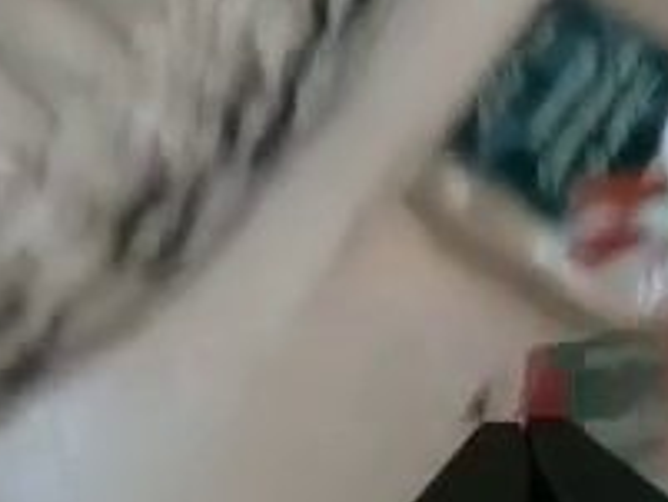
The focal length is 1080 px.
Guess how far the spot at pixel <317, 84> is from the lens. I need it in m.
I'd estimate 0.179 m.
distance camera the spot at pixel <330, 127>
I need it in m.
Around 0.180 m.
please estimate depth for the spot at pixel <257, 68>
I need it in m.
About 0.179 m from the camera.
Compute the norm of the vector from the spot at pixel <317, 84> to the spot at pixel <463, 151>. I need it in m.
Close to 0.026 m.
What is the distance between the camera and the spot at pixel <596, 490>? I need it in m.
It's 0.085 m away.
